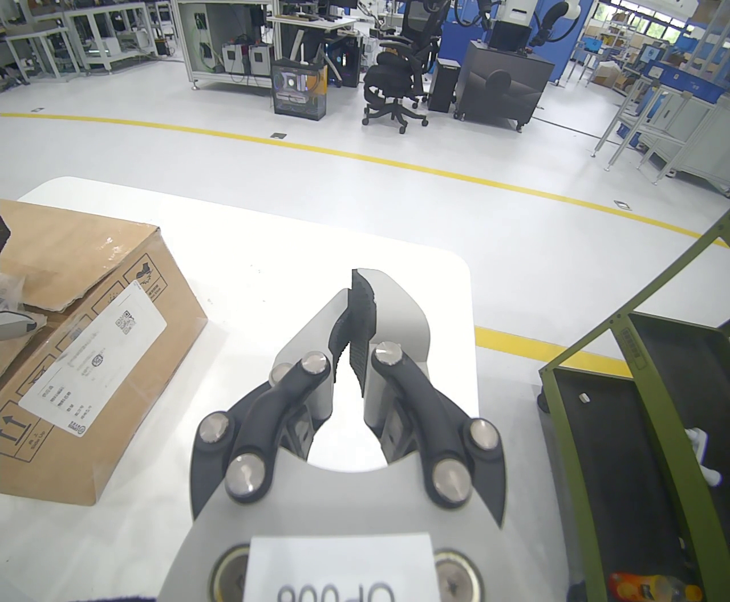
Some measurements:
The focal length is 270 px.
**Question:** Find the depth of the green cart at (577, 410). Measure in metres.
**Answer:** About 0.816 metres from the camera.

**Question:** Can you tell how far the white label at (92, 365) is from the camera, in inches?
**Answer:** I'd say 9.1 inches.

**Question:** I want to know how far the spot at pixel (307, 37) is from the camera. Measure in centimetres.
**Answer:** Close to 246.1 centimetres.

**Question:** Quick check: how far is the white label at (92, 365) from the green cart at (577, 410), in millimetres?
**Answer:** Estimated: 1141 millimetres.

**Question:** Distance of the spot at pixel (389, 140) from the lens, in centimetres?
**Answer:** Around 242.9 centimetres.

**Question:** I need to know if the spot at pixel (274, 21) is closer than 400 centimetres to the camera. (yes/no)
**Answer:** yes

